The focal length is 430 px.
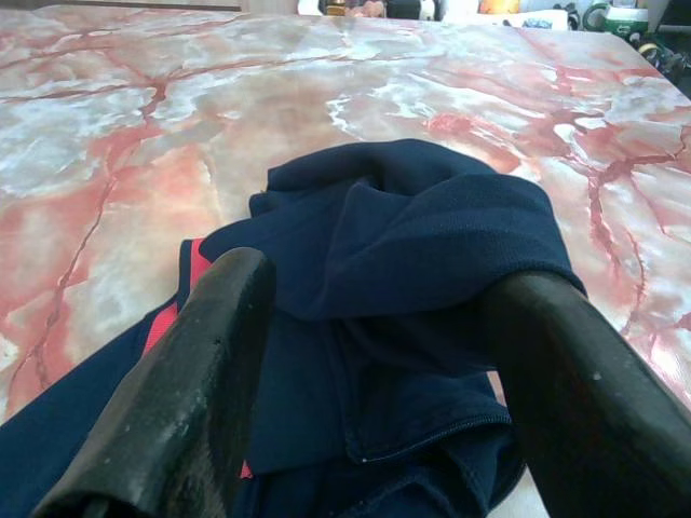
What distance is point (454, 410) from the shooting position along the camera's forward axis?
5.19 inches

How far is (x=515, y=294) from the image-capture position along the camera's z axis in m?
0.081

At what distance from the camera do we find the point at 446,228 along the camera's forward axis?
94mm

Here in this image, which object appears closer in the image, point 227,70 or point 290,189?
point 290,189

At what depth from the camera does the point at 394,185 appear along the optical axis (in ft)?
0.469

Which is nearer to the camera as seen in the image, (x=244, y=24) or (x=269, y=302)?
(x=269, y=302)

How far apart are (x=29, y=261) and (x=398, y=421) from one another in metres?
0.210

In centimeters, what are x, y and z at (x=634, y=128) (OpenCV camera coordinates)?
(23.6, -10.7, 35.9)

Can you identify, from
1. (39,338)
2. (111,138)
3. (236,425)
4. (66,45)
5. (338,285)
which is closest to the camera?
(236,425)

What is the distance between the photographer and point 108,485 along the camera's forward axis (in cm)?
5.5

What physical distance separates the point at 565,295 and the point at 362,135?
11.03 inches

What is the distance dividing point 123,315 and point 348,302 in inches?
5.32

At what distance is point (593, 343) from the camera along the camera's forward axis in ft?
0.216

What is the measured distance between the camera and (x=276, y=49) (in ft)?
1.632

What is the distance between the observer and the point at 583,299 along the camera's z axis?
7.5cm

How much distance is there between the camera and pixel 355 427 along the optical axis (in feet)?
0.460

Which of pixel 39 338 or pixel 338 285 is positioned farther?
pixel 39 338

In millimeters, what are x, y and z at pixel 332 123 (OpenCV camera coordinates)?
(-12, -108, 350)

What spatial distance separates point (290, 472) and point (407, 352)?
2.38 inches

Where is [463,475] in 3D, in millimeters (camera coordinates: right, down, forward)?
(34, 64, 128)

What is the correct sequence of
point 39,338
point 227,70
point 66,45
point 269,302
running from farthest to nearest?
point 66,45 → point 227,70 → point 39,338 → point 269,302

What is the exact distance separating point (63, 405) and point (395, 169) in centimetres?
14.7

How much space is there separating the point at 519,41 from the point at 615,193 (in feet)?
1.118
